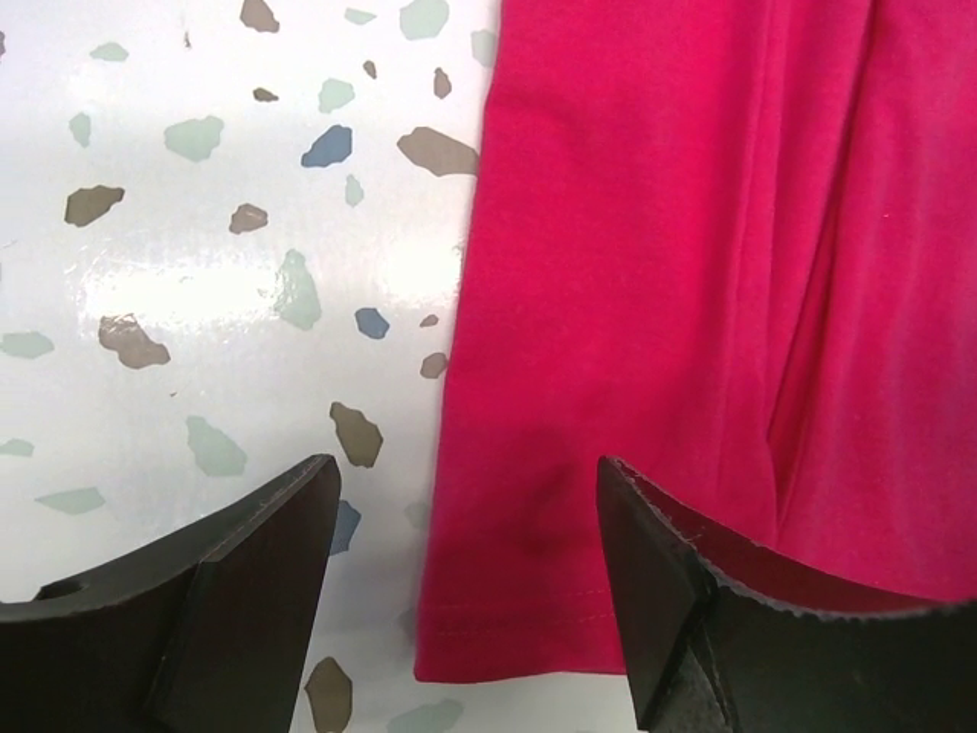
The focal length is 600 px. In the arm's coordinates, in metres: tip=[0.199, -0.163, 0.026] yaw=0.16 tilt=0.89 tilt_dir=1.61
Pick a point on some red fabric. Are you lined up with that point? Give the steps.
Red fabric: at (721, 283)
Where the gripper would land, going straight down: (458, 462)
Offset right in the image ~ 0.076 m
Offset up in the image ~ 0.053 m
Image right, in the arm's axes = (cos(yaw), sin(yaw)) = (cos(0.16), sin(0.16)) = (0.987, 0.159)
Image up, in the arm's axes = (-sin(yaw), cos(yaw)) = (-0.159, 0.987)
Move = offset right * image right + offset up * image up = 0.076 * (0.987, 0.159) + 0.053 * (-0.159, 0.987) = (0.067, 0.064) m
Goal = tip + move = (0.199, -0.163) + (0.067, 0.064) = (0.266, -0.099) m
Distance to move = sqrt(0.067**2 + 0.064**2) = 0.093 m
Lined up (within 0.02 m)? 0.093 >= 0.02, so no
